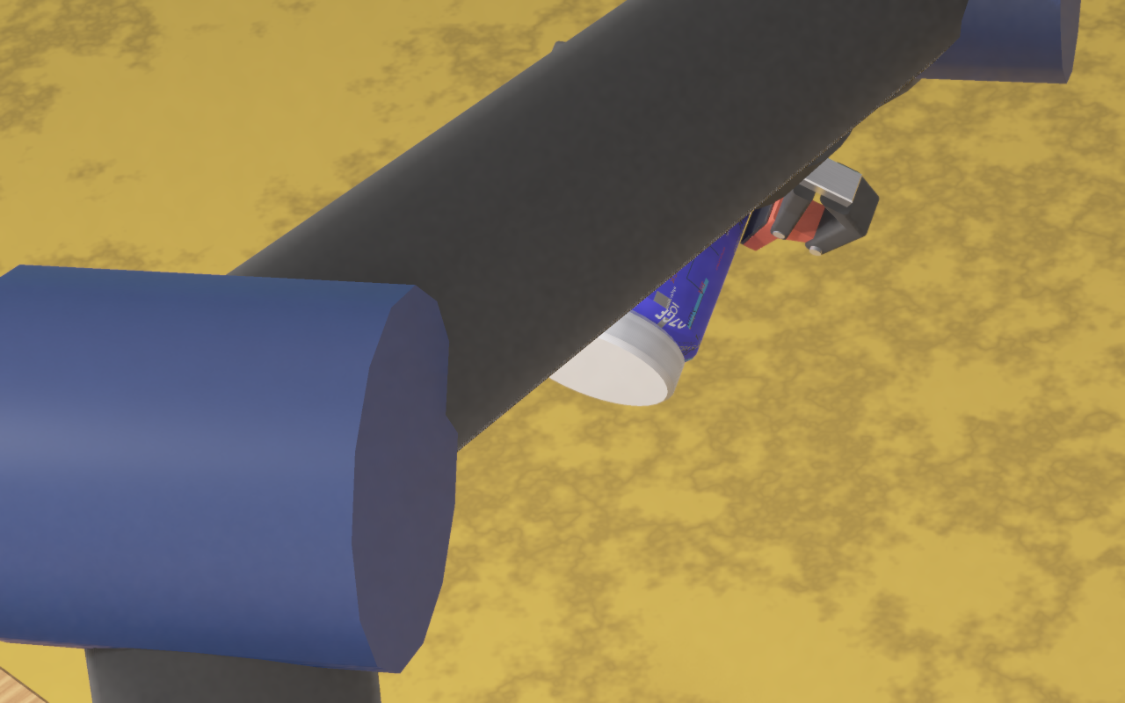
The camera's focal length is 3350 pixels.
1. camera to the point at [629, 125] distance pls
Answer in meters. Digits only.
0.843
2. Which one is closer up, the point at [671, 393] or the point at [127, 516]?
point at [127, 516]
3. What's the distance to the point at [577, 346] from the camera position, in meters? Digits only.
0.827
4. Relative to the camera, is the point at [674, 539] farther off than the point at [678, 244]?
yes
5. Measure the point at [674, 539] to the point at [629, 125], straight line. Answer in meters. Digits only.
1.593
